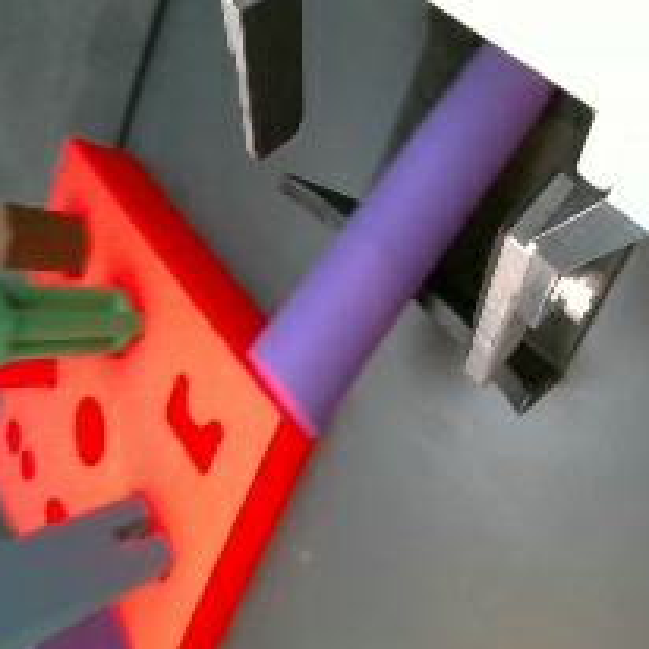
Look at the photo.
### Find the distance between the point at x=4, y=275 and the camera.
Around 40.1 cm

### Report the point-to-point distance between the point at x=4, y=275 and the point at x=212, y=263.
Around 19.9 cm

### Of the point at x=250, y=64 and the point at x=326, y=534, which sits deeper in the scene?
The point at x=326, y=534

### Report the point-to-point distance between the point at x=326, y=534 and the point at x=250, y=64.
Around 20.5 cm

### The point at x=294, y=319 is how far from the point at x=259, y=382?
Around 9.8 cm

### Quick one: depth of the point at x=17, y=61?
Around 35.3 cm

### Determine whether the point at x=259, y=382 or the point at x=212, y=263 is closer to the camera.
The point at x=259, y=382

